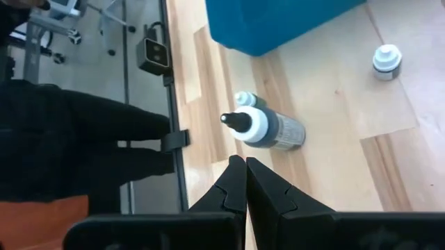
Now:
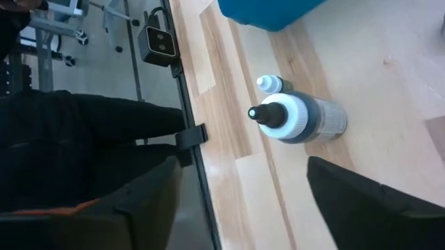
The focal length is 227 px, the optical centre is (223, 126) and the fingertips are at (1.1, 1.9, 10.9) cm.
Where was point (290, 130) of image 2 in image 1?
[252, 135]
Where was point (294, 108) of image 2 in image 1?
[257, 118]
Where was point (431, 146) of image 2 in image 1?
[363, 160]
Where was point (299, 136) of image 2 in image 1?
[261, 141]
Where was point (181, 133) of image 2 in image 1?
[166, 136]
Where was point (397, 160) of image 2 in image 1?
[339, 171]
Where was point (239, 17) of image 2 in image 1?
[225, 42]
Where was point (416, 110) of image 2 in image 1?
[355, 131]
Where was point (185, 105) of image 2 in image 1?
[172, 112]
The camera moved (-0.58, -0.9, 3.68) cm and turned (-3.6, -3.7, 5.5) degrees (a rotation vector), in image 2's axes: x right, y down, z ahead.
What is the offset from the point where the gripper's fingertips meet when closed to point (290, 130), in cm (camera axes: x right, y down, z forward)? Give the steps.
In image 1: (252, 135)
Lens distortion: small
Corrected for the turn = (252, 135) rotated by (3.6, 3.7, -5.5) degrees = (267, 117)
Shift in x = 267 - 290 = -23 px
Pixels from centre = 267 - 223 = 44 px
Depth = (focal length * move right - pixels from centre * move ahead) / shift = (227 * (-0.58) - 44 * 3.68) / (-23) = (-131.66 - 161.92) / (-23) = -293.58 / (-23) = 12.8 cm
Right of the camera = (x - centre x) * depth / focal length = (290 - 223) * 12.8 / 227 = 3.8 cm
Down from the camera = (y - centre y) * depth / focal length = (130 - 126) * 12.8 / 227 = 0.2 cm
Offset = (right, down, depth) - fingertips = (3.8, 0.2, 12.8) - (1.1, 1.9, 10.9) = (2.7, -1.7, 1.9) cm
Between the fingers? no
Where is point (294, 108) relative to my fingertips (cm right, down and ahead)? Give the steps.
In image 1: (257, 118)
Lens distortion: small
Corrected for the turn = (257, 118) rotated by (3.6, 3.7, -5.5) degrees = (271, 100)
Shift in x = 271 - 294 = -23 px
Pixels from centre = 271 - 223 = 48 px
Depth = (focal length * move right - pixels from centre * move ahead) / shift = (227 * (-0.58) - 48 * 3.68) / (-23) = (-131.66 - 176.64) / (-23) = -308.3 / (-23) = 13.4 cm
Right of the camera = (x - centre x) * depth / focal length = (294 - 223) * 13.4 / 227 = 4.2 cm
Down from the camera = (y - centre y) * depth / focal length = (108 - 126) * 13.4 / 227 = -1.1 cm
Offset = (right, down, depth) - fingertips = (4.2, -1.1, 13.4) - (1.1, 1.9, 10.9) = (3.1, -3.0, 2.5) cm
Between the fingers? no
